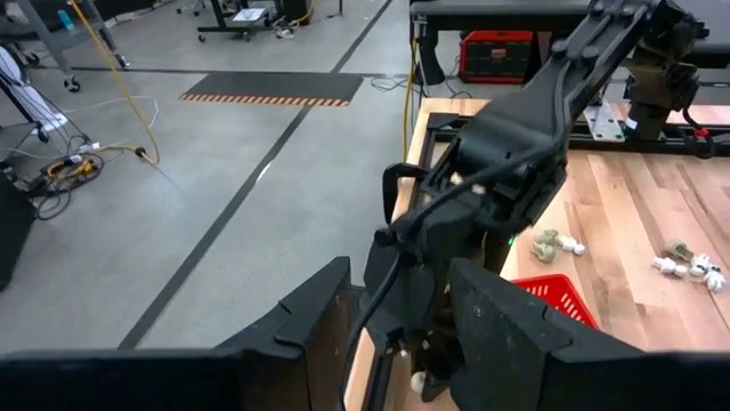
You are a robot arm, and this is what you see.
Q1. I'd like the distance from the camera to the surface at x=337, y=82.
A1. 293.0cm, roughly.

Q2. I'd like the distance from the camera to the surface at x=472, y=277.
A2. 8.9cm, roughly.

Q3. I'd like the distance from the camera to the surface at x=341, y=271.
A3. 9.4cm, roughly.

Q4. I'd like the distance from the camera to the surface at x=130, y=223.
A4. 192.7cm, roughly.

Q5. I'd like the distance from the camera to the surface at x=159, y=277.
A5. 163.2cm, roughly.

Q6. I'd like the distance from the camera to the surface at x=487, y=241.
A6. 26.4cm, roughly.

